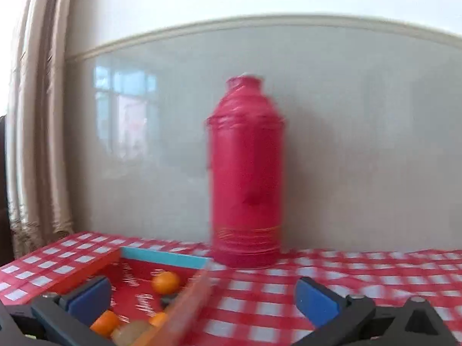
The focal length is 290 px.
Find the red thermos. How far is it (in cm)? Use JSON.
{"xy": [246, 174], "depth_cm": 47.8}
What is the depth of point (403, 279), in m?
0.411
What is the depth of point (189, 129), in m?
0.662
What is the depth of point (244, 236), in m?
0.509
